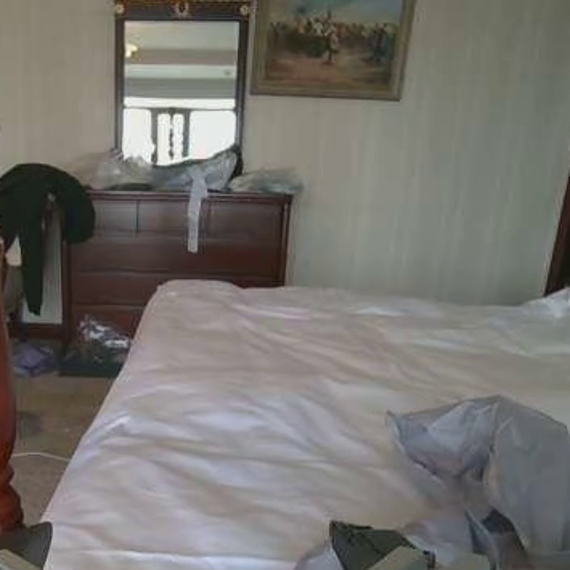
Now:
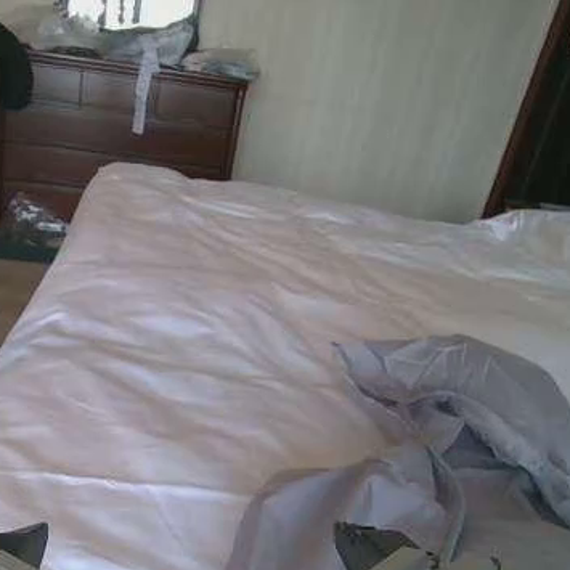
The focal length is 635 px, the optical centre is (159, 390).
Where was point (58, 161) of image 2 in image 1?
[121, 283]
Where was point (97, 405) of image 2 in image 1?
[160, 492]
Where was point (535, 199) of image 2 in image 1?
out of view
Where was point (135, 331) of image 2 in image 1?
[194, 428]
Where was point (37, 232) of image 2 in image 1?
[105, 349]
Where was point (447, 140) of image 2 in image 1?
[495, 227]
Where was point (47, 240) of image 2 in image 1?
[113, 355]
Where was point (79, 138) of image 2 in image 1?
[139, 262]
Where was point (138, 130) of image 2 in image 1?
[193, 249]
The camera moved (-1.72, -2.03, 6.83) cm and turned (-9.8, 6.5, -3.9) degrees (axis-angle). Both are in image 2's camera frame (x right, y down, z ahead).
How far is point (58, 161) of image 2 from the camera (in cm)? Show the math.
In image 1: (121, 283)
Lens distortion: small
Without the rotation = (121, 283) rotated by (9.8, -6.5, 3.9) degrees = (56, 159)
Shift in x = 56 − 58 = -2 px, too small to triangulate
Depth by eye ≈ 307.4 cm
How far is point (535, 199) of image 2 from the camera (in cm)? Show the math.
In image 1: out of view, so can't triangulate
Depth by eye ≈ 352.0 cm
